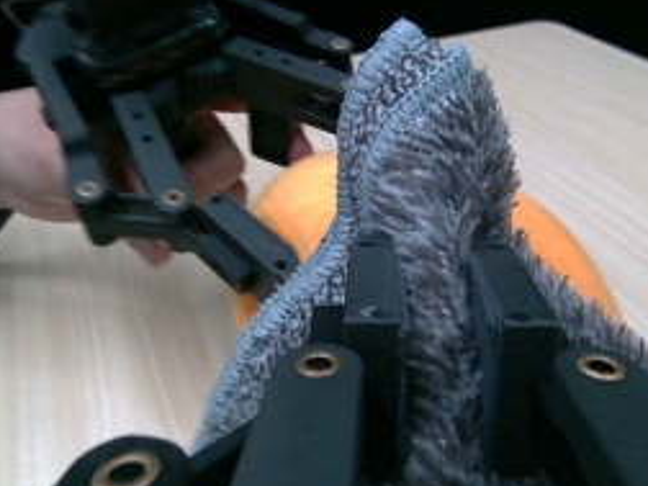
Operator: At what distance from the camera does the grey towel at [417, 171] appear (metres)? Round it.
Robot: 0.09 metres
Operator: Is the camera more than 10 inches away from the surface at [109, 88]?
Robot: no
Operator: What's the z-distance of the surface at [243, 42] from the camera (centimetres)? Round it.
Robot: 20 centimetres
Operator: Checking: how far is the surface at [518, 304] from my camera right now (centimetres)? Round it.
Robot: 7 centimetres
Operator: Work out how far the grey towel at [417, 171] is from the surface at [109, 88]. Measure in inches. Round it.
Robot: 5 inches
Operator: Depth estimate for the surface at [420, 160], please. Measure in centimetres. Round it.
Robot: 9 centimetres
